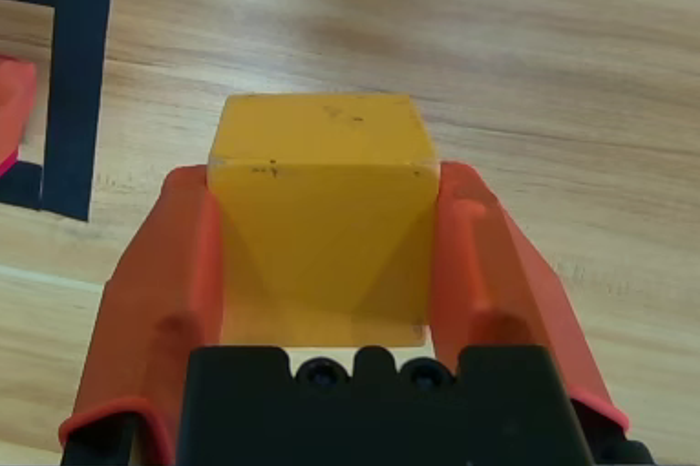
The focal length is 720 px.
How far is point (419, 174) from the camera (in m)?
0.132
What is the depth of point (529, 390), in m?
0.080
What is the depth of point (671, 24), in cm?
24.4
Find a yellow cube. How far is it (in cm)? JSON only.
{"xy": [322, 181], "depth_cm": 13.3}
